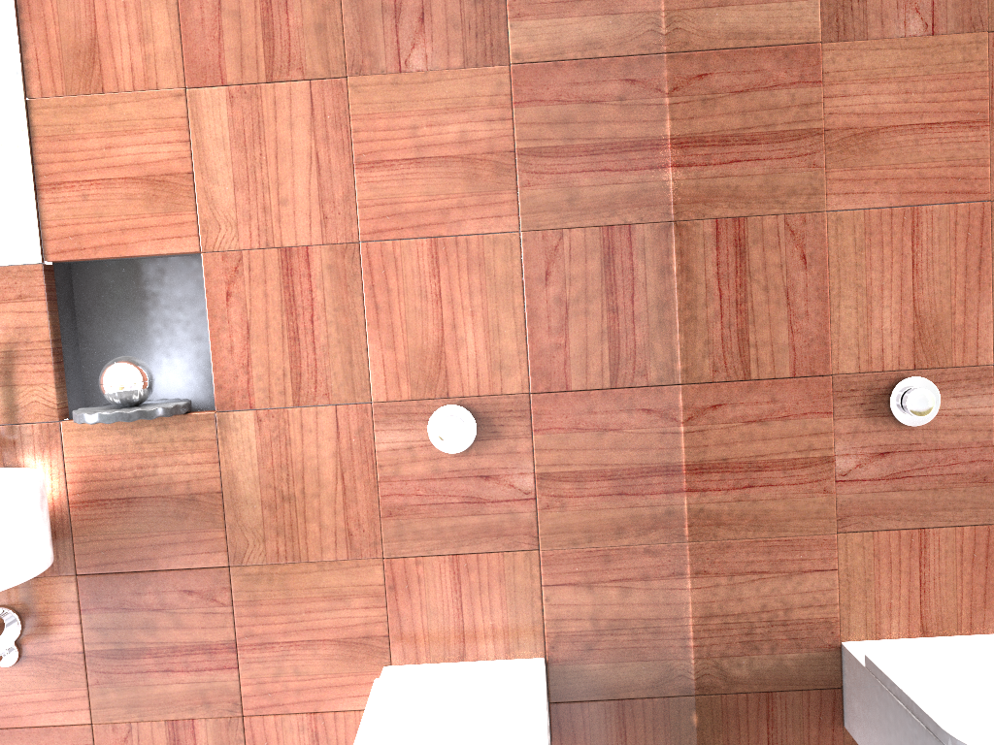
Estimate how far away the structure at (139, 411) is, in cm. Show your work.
Opposite edges: (72, 417), (191, 406)
True span ≈ 24.0 cm
Apparent span = sqrt((191 - 72)^2 + (417 - 406)^2) = 120 px
Focal length ≈ 860 px
Depth = focal length * true span / apparent span = 860 * 24.0 / 120 = 172.0 cm
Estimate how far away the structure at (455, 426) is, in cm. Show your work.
Opposite edges: (426, 429), (477, 429)
True span ≈ 10.0 cm
Apparent span = 477 - 426 = 51 px
Depth = focal length * true span / apparent span = 860 * 10.0 / 51 = 168.6 cm
